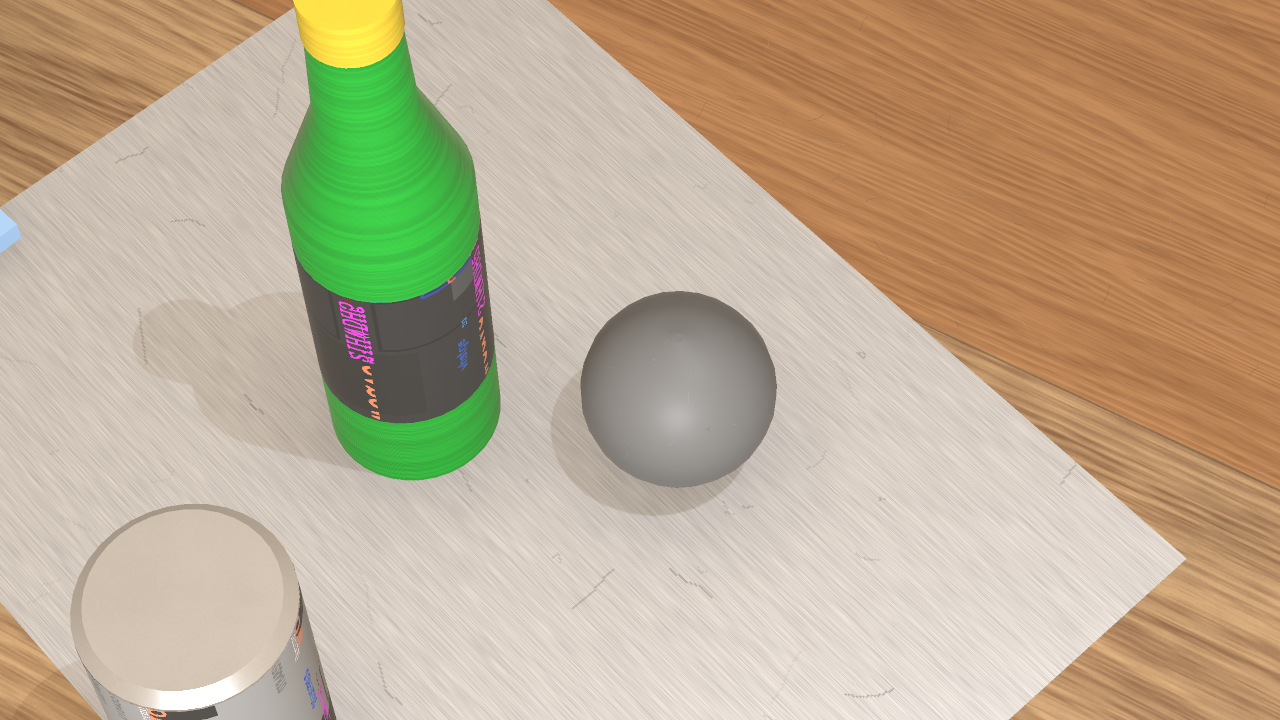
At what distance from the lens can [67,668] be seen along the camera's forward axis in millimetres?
874

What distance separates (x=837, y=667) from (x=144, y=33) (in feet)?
1.223

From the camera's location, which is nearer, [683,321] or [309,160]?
[309,160]

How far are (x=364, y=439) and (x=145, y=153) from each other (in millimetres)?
166

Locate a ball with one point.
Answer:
[678,389]

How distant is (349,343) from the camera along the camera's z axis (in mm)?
837

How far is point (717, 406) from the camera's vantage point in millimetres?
858

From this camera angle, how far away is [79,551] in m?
0.897

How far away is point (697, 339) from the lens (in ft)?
2.823

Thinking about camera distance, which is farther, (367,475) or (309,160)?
(367,475)

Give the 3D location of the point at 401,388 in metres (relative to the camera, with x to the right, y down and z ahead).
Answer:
(-0.078, 0.009, 0.856)

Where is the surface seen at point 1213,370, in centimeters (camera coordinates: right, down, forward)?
(44.0, 0.8, 200.9)

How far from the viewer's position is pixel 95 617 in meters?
0.749

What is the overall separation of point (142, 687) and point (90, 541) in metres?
0.171

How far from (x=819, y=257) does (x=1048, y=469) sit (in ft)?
0.384

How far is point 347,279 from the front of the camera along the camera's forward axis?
0.803 metres

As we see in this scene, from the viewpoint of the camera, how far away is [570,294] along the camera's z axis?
0.949 metres

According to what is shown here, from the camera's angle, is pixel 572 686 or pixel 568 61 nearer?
pixel 572 686
